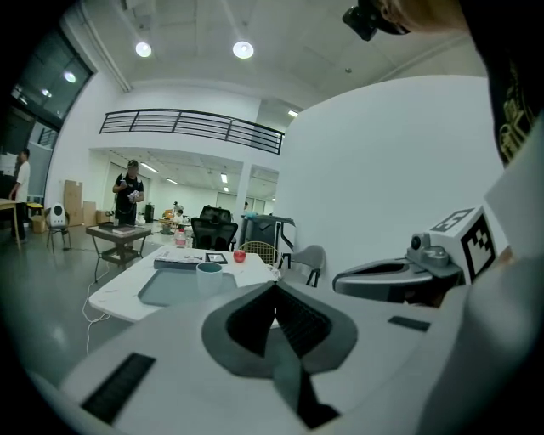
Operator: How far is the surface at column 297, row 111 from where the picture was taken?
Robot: 146.3 in
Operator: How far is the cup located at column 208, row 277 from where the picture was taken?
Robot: 12.9 in
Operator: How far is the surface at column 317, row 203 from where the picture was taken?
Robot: 65.5 in
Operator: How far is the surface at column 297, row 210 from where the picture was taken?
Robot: 83.1 in
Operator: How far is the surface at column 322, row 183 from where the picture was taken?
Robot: 63.7 in
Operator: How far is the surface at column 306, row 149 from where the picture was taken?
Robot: 83.7 in
